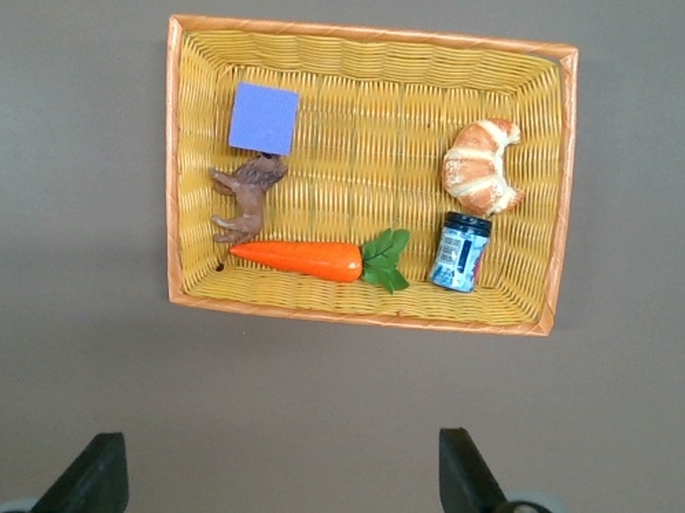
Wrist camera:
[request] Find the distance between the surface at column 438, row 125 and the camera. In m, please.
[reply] Somewhere near 0.57 meters.
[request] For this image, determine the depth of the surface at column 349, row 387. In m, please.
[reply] The surface at column 349, row 387 sits about 0.61 meters away.
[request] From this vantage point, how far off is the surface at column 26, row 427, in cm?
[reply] It's 61 centimeters away.
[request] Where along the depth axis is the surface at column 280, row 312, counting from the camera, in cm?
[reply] Roughly 54 centimeters from the viewpoint.
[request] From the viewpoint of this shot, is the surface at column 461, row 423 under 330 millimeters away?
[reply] no
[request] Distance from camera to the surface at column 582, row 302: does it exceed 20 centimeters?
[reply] yes
